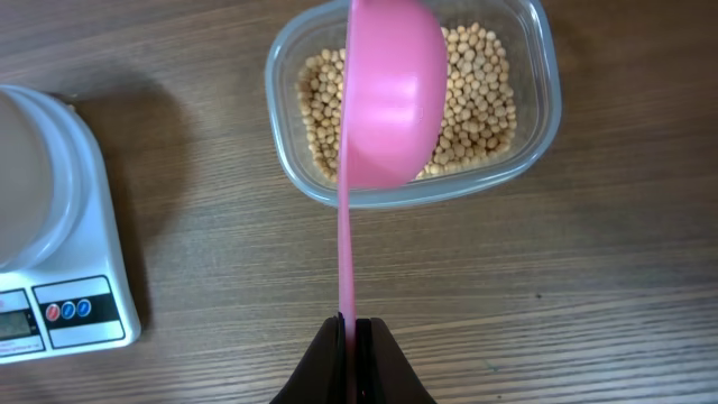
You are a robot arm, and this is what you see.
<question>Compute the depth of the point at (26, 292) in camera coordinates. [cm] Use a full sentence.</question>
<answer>From the viewpoint of this photo, the point at (26, 292) is 28.8 cm away.</answer>
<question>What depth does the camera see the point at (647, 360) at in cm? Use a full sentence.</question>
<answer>Seen from the camera, the point at (647, 360) lies at a depth of 26.3 cm.</answer>
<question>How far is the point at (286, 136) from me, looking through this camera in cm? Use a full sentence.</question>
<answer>As far as I can tell, the point at (286, 136) is 21.1 cm from the camera.</answer>
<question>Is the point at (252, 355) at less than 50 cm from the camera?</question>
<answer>Yes.</answer>
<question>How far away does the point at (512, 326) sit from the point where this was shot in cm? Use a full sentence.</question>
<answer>In camera coordinates, the point at (512, 326) has a depth of 27.2 cm.</answer>
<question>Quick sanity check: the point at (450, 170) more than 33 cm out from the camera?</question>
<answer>No.</answer>
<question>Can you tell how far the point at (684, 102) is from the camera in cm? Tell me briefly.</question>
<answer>The depth at the point at (684, 102) is 25.3 cm.</answer>
